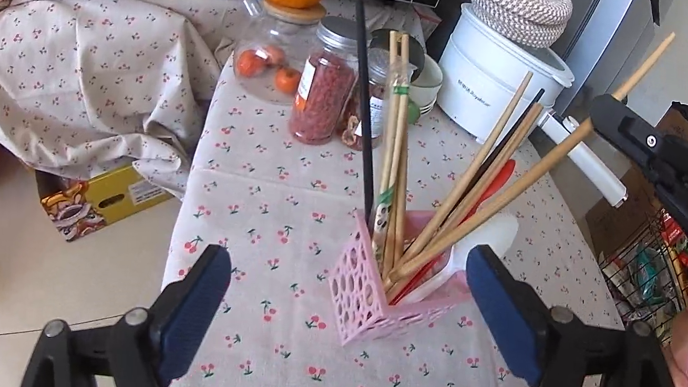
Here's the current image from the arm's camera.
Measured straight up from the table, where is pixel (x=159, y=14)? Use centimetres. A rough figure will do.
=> It's 7 cm up.
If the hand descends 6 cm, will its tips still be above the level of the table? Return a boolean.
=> True.
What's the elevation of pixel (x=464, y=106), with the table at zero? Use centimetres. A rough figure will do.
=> Its height is 5 cm.
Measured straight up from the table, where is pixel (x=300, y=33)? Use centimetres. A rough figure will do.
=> Its height is 10 cm.
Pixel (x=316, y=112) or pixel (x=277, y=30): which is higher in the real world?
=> Pixel (x=277, y=30) is higher.
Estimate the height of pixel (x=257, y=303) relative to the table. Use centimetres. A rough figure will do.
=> It's 0 cm up.
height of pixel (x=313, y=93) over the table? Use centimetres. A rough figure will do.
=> It's 7 cm up.
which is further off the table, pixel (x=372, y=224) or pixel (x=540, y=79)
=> It's pixel (x=540, y=79).
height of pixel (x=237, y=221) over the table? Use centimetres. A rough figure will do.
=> Its height is 0 cm.
